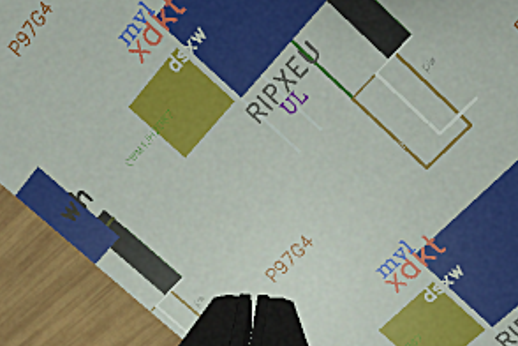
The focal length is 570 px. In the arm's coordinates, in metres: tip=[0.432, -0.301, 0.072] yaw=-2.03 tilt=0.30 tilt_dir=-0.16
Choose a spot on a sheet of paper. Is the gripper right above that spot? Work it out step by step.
Sheet of paper: pixel (374, 82)
Where the gripper would land: (313, 169)
Offset right in the picture: about 0.018 m
Offset up in the picture: about 0.031 m
Picture right, in the arm's axes = (cos(yaw), sin(yaw)) = (cos(-2.03), sin(-2.03)) = (-0.443, -0.896)
Picture up, in the arm's axes = (-sin(yaw), cos(yaw)) = (0.896, -0.443)
Move = offset right * picture right + offset up * picture up = 0.018 * (-0.443, -0.896) + 0.031 * (0.896, -0.443) = (0.020, -0.030) m
Target = tip + move = (0.432, -0.301) + (0.020, -0.030) = (0.452, -0.331) m
Length of the move = sqrt(0.020^2 + (-0.030)^2) = 0.036 m
Lined up (within 0.02 m)? 0.036 >= 0.02, so no
